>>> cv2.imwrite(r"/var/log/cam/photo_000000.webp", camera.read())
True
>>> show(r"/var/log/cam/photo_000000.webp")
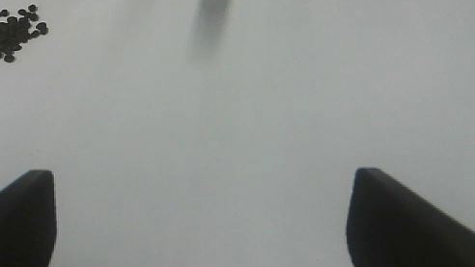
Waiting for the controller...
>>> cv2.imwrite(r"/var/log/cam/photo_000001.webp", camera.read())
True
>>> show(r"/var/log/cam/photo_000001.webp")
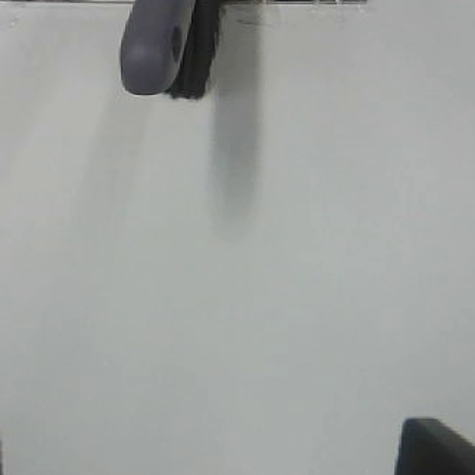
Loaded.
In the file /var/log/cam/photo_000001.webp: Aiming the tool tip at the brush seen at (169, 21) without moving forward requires 1 cm left and 7 cm up.
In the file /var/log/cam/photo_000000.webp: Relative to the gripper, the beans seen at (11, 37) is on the left.
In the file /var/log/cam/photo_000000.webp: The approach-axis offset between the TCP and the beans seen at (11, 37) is 38 cm.
